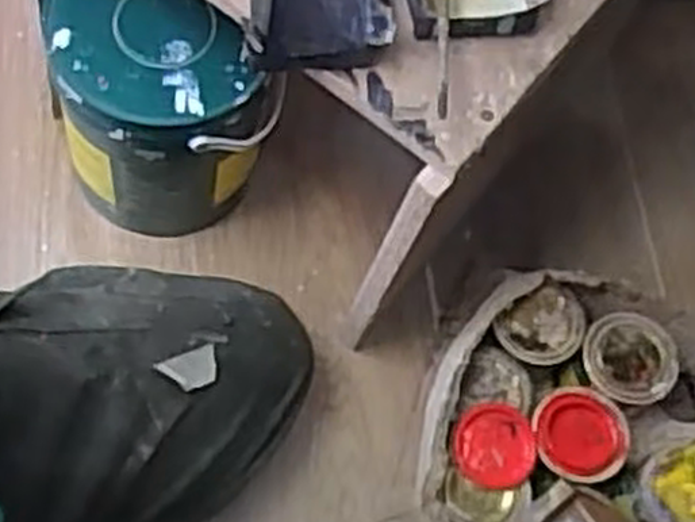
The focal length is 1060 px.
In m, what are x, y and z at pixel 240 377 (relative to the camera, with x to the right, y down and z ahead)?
(-0.073, 0.079, 0.718)

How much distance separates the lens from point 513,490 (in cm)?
79.0

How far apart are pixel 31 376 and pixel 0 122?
0.38 meters

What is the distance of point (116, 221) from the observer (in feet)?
2.98

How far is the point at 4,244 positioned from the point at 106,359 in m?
0.29

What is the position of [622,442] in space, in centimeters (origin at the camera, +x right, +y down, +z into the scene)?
(20.0, 13.4, 81.2)

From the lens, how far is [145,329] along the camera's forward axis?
2.244 feet

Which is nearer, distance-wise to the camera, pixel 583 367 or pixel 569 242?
pixel 583 367

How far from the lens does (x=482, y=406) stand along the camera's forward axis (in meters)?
0.80

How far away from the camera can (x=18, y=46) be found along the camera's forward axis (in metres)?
0.95

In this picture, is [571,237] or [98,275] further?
[571,237]

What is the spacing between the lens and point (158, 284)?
0.74m

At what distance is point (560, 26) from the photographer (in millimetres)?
657

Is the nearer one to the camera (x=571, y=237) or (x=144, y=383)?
(x=144, y=383)

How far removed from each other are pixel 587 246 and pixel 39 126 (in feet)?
1.62

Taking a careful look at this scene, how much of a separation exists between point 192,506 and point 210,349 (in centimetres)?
11.4

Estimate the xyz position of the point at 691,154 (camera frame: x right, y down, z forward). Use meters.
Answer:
(0.308, -0.096, 1.001)

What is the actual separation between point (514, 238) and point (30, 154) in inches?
16.96

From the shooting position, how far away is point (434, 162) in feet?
2.04

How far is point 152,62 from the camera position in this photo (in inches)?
29.04

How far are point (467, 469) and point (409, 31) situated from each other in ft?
1.08

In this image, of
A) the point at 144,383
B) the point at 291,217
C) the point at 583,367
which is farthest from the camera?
the point at 291,217

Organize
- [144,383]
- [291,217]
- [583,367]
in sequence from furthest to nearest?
[291,217] > [583,367] > [144,383]
